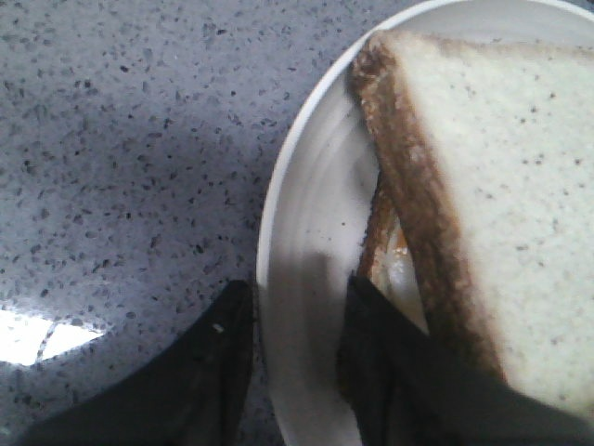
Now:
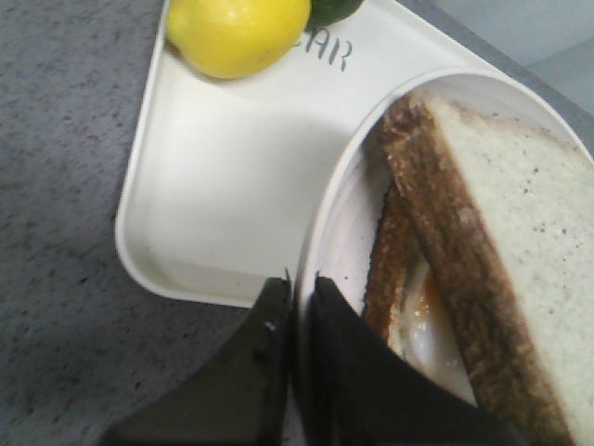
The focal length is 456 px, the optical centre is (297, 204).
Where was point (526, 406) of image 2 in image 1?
moved
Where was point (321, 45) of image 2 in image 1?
out of view
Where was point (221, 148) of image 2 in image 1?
out of view
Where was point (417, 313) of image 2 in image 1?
moved
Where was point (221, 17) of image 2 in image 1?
out of view
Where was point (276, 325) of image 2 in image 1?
on the gripper
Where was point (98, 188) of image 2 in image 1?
out of view
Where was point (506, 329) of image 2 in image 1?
moved
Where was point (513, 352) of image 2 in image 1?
moved
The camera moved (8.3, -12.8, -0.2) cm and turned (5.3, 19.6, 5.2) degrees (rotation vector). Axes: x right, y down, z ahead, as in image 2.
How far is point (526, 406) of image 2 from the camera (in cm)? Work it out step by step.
Match in image 1: it moved, so can't triangulate
Estimated depth: about 11.0 cm
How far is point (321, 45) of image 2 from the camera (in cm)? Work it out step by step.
Match in image 1: out of view, so can't triangulate
Estimated depth: about 33.6 cm
